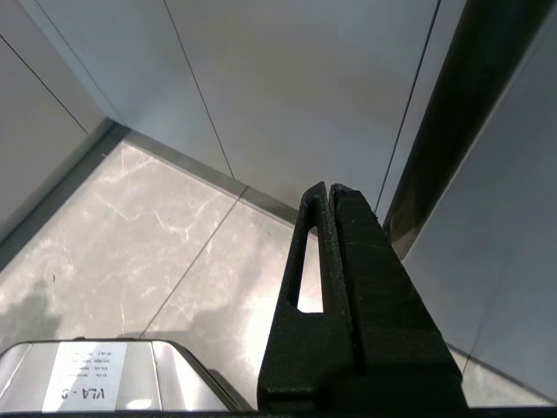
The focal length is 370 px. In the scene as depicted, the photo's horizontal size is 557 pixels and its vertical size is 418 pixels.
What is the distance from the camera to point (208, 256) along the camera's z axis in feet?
2.90

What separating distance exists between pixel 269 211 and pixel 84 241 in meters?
0.46

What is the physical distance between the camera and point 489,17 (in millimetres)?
284

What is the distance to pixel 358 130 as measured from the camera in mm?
454

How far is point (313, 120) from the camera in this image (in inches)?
19.26

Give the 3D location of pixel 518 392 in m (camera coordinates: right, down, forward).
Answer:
(0.506, 0.387, 0.744)

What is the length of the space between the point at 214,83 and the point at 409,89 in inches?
11.84

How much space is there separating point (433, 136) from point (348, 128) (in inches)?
4.04

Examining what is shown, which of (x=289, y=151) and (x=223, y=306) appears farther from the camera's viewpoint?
(x=223, y=306)

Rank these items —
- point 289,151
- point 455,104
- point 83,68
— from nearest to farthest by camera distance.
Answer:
point 455,104 < point 289,151 < point 83,68

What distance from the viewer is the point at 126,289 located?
871 millimetres

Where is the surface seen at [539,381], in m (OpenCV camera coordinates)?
(0.492, 0.325, 0.665)

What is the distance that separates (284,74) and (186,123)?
1.114 ft

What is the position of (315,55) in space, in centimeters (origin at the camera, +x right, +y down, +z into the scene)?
(3.9, -16.1, 38.8)

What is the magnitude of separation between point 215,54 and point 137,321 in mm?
618

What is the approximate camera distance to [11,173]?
2.661 ft

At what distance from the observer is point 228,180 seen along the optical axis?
0.96m

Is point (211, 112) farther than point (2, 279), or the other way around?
point (2, 279)

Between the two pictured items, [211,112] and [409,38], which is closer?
[409,38]

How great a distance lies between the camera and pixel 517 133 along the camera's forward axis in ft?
0.80

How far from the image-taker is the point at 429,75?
1.080ft

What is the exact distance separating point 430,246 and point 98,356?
48.8 centimetres

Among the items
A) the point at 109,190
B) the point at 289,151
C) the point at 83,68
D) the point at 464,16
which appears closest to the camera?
the point at 464,16
